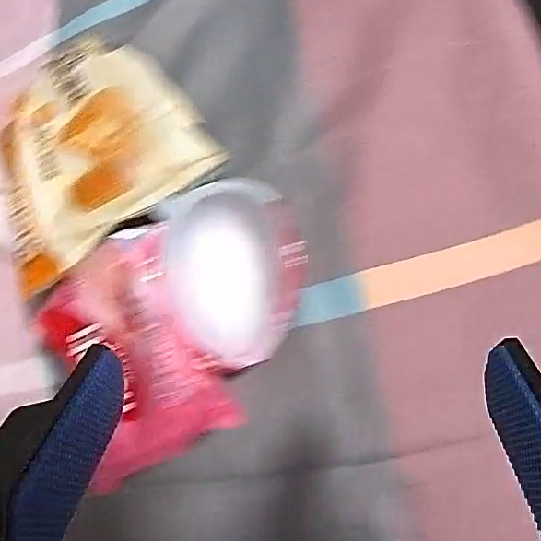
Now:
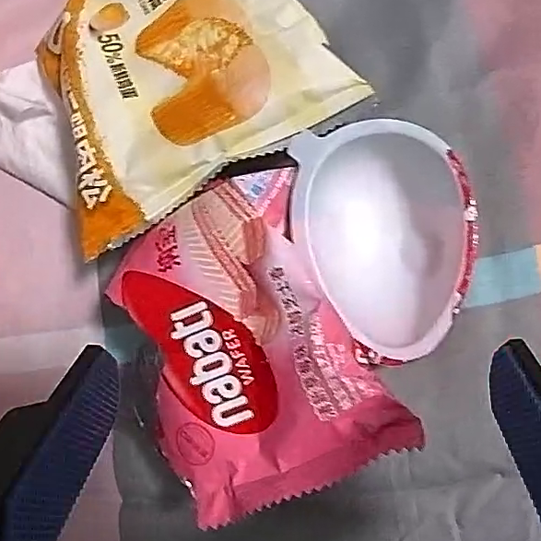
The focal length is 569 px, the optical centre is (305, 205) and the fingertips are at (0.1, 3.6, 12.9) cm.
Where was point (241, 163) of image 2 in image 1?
[125, 222]
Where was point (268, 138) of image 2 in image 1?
[146, 203]
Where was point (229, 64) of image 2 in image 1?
[120, 149]
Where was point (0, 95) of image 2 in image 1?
out of view
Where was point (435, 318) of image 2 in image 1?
[265, 334]
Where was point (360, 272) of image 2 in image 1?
[213, 300]
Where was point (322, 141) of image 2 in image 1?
[179, 202]
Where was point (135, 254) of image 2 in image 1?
[55, 297]
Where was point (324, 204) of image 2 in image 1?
[184, 249]
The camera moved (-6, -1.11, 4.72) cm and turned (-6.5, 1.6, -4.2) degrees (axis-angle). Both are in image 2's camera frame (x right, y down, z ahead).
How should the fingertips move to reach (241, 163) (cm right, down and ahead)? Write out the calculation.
In image 1: (125, 222)
Lens distortion: small
Corrected for the turn = (125, 222) rotated by (6.5, -1.6, 4.2) degrees = (108, 143)
Disparity in x = 108 - 241 = -133 px
Pixels from centre = 108 - 305 = -197 px
Depth = (focal length * move right - pixels from centre * move ahead) / disparity = (569 * (-6) - (-197) * 4.72) / (-133) = (-3414 - (-929.84)) / (-133) = -2484.16 / (-133) = 18.7 cm
Right of the camera = (x - centre x) * depth / focal length = (241 - 305) * 18.7 / 569 = -2.1 cm
Down from the camera = (y - centre y) * depth / focal length = (163 - 205) * 18.7 / 569 = -1.4 cm
Offset = (right, down, depth) - fingertips = (-2.1, -1.4, 18.7) - (0.1, 3.6, 12.9) = (-2.2, -5.0, 5.8) cm
Between the fingers? no
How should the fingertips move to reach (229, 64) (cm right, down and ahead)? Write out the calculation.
In image 1: (120, 149)
Lens distortion: small
Corrected for the turn = (120, 149) rotated by (6.5, -1.6, 4.2) degrees = (106, 67)
Disparity in x = 106 - 229 = -123 px
Pixels from centre = 106 - 305 = -199 px
Depth = (focal length * move right - pixels from centre * move ahead) / disparity = (569 * (-6) - (-199) * 4.72) / (-123) = (-3414 - (-939.28)) / (-123) = -2474.72 / (-123) = 20.1 cm
Right of the camera = (x - centre x) * depth / focal length = (229 - 305) * 20.1 / 569 = -2.7 cm
Down from the camera = (y - centre y) * depth / focal length = (64 - 205) * 20.1 / 569 = -5.0 cm
Offset = (right, down, depth) - fingertips = (-2.7, -5.0, 20.1) - (0.1, 3.6, 12.9) = (-2.8, -8.6, 7.2) cm
Between the fingers? no
